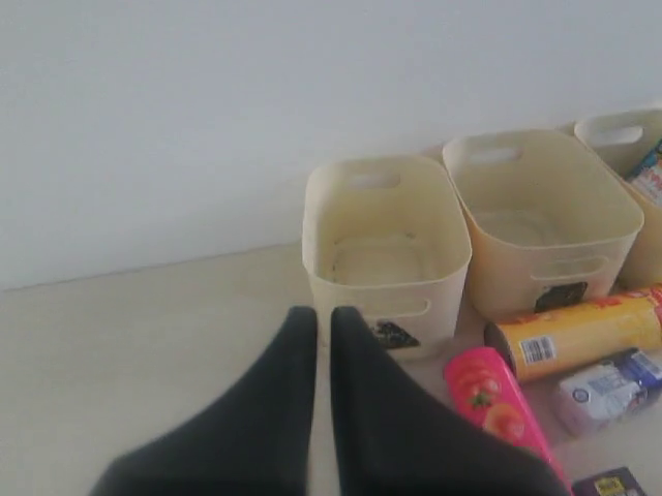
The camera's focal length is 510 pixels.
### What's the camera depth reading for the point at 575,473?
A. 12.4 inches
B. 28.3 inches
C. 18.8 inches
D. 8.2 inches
C.

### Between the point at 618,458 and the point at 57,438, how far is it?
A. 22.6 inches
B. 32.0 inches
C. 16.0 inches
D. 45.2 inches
A.

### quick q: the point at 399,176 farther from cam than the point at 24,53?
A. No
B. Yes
B.

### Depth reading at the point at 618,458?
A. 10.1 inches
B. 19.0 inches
B.

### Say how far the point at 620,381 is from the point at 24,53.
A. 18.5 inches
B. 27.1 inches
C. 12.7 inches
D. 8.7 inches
B.

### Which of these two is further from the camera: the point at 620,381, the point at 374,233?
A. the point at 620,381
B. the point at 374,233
B.

